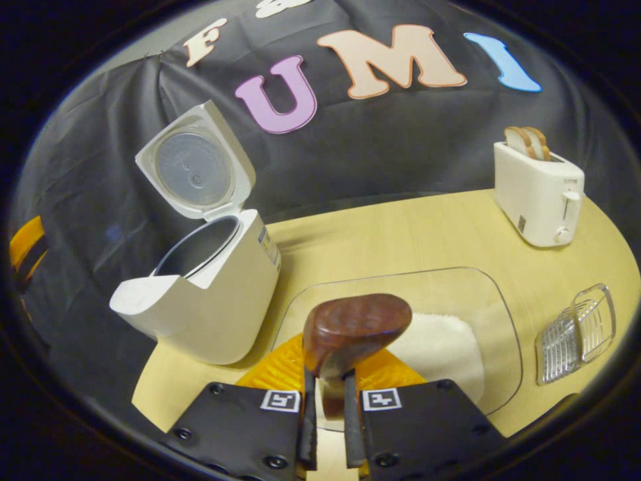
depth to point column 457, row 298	254 mm
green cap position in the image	no green cap in this image
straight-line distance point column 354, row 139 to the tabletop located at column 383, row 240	385 mm
